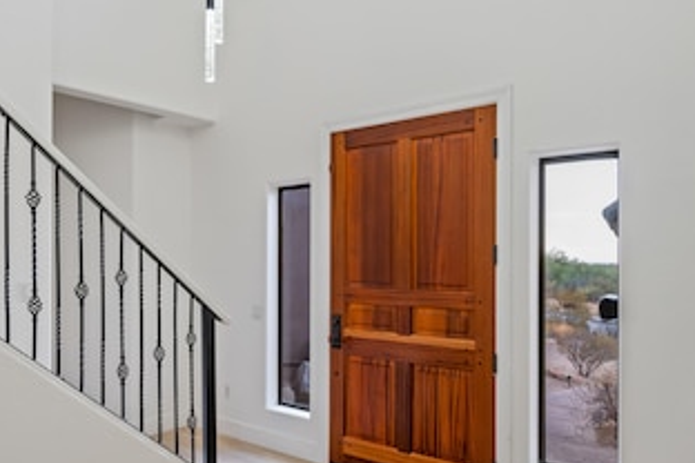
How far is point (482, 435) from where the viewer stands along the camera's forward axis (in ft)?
12.3

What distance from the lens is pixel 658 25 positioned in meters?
3.36

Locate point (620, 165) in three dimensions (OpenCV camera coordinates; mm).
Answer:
(1413, -338, 3442)

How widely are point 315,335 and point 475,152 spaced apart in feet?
5.80

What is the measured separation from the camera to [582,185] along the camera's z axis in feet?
12.1

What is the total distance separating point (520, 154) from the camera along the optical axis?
12.2ft

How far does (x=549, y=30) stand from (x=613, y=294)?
154 centimetres

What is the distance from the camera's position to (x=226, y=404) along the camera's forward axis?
16.9 feet

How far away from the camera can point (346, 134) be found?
4.47 m

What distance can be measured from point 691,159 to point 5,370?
130 inches

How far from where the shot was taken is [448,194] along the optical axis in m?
3.99

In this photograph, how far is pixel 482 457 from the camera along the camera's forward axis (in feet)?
12.3

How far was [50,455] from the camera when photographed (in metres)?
2.28

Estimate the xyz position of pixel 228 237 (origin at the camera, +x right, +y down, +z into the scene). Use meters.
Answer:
(-1.07, 0.06, 5.14)

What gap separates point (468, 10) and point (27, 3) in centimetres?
283

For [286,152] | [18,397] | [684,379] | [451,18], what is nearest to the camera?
[18,397]

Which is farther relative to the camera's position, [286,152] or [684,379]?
[286,152]

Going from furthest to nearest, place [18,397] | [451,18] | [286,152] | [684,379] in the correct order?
[286,152] → [451,18] → [684,379] → [18,397]

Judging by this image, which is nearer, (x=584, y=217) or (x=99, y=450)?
(x=99, y=450)

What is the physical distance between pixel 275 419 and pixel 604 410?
243 cm

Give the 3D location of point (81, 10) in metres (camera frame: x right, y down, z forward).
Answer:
(-2.00, -1.65, 4.30)

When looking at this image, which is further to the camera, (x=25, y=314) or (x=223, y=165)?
(x=223, y=165)

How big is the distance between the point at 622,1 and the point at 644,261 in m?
1.38
